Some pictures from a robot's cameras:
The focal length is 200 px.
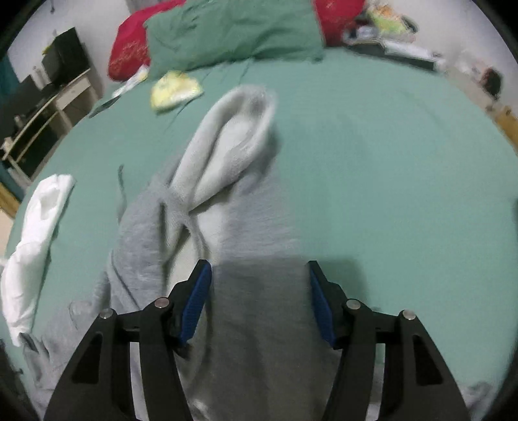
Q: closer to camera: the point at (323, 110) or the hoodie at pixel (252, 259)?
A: the hoodie at pixel (252, 259)
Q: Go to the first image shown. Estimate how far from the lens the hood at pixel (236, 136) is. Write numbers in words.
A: sixteen centimetres
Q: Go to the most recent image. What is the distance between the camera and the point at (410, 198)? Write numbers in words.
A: fifteen centimetres
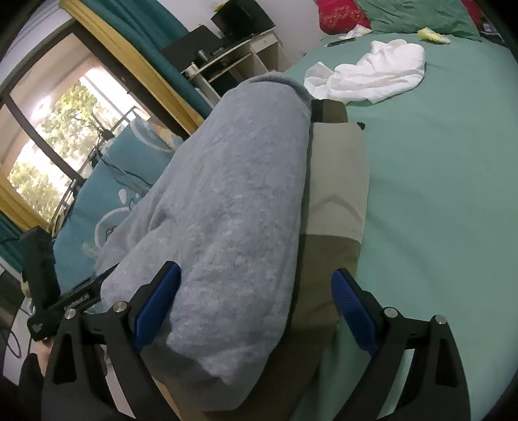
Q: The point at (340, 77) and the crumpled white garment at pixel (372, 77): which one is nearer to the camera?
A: the crumpled white garment at pixel (372, 77)
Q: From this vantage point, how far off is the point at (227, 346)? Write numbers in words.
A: seven centimetres
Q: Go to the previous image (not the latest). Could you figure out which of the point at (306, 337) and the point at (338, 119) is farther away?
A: the point at (338, 119)
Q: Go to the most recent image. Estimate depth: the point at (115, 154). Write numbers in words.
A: sixty-seven centimetres
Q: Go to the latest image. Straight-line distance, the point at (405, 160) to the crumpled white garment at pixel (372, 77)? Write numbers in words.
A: twenty-five centimetres
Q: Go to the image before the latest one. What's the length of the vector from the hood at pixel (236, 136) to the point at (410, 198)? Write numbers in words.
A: seventeen centimetres
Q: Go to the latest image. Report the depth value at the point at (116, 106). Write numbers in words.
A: two hundred nine centimetres
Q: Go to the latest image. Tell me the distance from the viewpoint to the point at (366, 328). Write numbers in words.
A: six centimetres
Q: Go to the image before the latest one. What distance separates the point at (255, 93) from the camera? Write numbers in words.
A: sixteen centimetres
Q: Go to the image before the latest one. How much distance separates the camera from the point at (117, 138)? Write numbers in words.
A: thirty-one centimetres
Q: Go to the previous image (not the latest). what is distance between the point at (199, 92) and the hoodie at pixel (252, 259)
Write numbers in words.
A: thirty-five centimetres
